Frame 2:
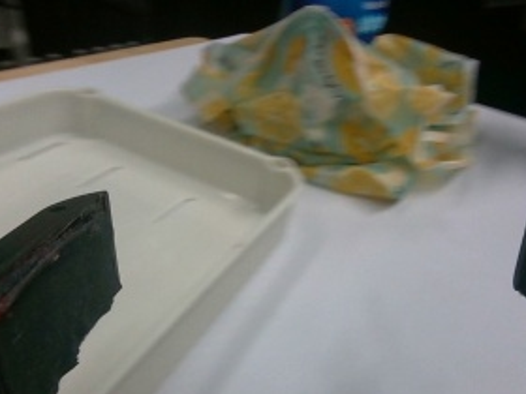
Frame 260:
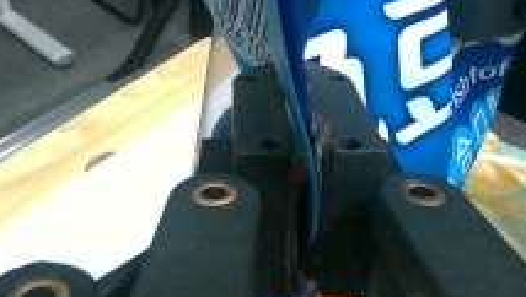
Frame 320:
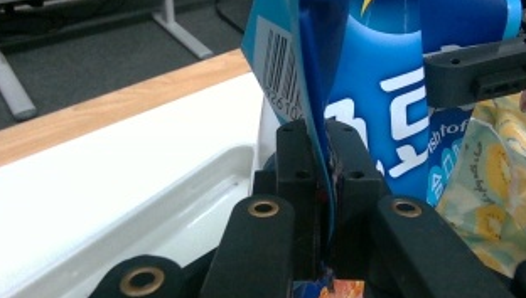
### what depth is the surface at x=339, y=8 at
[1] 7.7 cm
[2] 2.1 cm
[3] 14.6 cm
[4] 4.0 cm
[1] 7.7 cm

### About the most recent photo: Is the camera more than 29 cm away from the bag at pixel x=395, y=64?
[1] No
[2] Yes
[1] No

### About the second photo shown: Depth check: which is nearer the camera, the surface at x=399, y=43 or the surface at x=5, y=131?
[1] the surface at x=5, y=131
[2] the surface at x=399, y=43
[2] the surface at x=399, y=43

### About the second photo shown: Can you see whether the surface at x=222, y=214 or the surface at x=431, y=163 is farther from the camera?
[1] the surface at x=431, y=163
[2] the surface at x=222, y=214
[1] the surface at x=431, y=163

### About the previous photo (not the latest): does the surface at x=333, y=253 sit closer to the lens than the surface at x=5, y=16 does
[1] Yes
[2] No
[1] Yes

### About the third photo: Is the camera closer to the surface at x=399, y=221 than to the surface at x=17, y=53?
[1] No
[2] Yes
[2] Yes

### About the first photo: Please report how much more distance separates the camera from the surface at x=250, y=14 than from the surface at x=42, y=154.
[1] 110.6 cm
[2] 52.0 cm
[1] 110.6 cm

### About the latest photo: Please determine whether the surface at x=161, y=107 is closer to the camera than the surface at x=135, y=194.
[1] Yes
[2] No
[2] No

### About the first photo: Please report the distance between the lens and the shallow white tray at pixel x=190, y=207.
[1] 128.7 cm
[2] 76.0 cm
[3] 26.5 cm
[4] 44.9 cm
[3] 26.5 cm

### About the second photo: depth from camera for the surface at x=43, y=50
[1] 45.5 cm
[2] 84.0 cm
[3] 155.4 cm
[3] 155.4 cm

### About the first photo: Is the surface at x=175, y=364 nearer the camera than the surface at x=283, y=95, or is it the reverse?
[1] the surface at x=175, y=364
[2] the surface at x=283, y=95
[1] the surface at x=175, y=364

